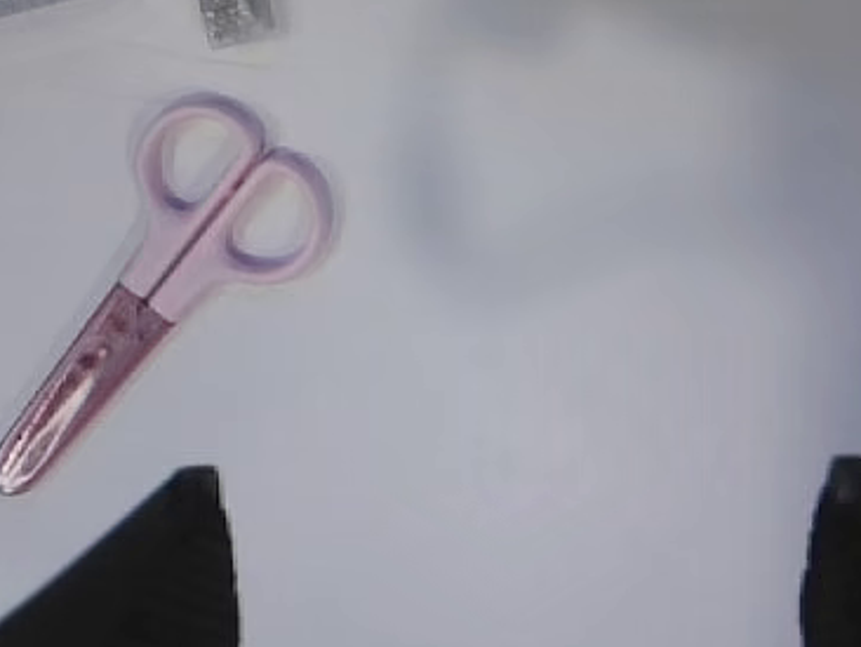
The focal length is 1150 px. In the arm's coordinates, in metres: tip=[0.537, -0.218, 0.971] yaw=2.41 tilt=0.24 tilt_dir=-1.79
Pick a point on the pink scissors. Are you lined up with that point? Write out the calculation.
Pink scissors: pixel (187, 255)
Going straight down, the gripper lands at: (583, 202)
Error right in the picture: about -0.103 m
Error up in the picture: about -0.014 m
Picture right, in the arm's axes = (cos(yaw), sin(yaw)) = (cos(2.41), sin(2.41)) = (-0.744, 0.668)
Picture up, in the arm's axes = (-sin(yaw), cos(yaw)) = (-0.668, -0.744)
Move = error right * picture right + error up * picture up = -0.103 * (-0.744, 0.668) + (-0.014) * (-0.668, -0.744) = (0.086, -0.058) m
Goal = tip + move = (0.537, -0.218) + (0.086, -0.058) = (0.623, -0.276) m
Length of the move = sqrt(0.086^2 + (-0.058)^2) = 0.104 m
Lined up (within 0.02 m)? 0.104 >= 0.02, so no
